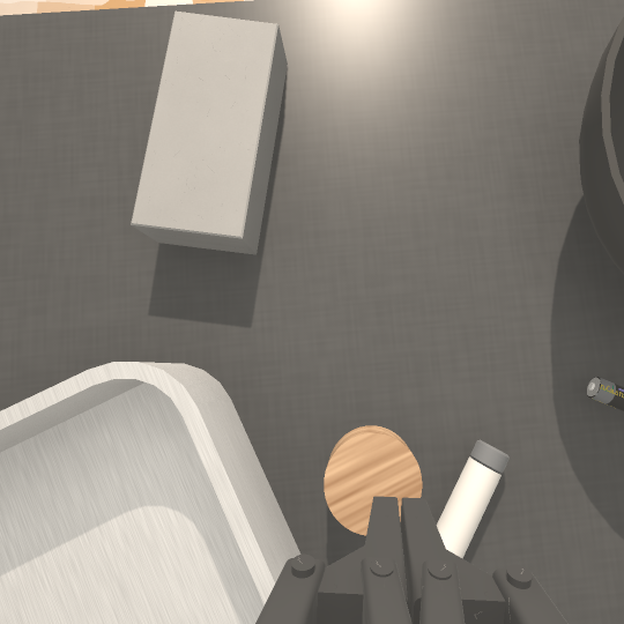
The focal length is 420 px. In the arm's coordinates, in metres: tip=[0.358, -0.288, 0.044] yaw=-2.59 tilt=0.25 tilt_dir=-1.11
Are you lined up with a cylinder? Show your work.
Cylinder: pixel (369, 475)
Spot straight below the gripper: (383, 477)
Error right in the image ≈ -0.006 m
Error up in the image ≈ 0.000 m
Image right, in the arm's axes = (cos(yaw), sin(yaw)) = (cos(-2.59), sin(-2.59)) = (-0.852, -0.524)
Image up, in the arm's axes = (-sin(yaw), cos(yaw)) = (0.524, -0.852)
Move = error right × image right + error up × image up = -0.006 × (-0.852, -0.524) + 0.000 × (0.524, -0.852) = (0.005, 0.003) m
Goal = tip + move = (0.358, -0.288) + (0.005, 0.003) = (0.363, -0.285) m
Length of the move = √(0.005² + 0.003²) = 0.006 m
Lined up (within 0.02 m)? 0.006 < 0.02, so yes
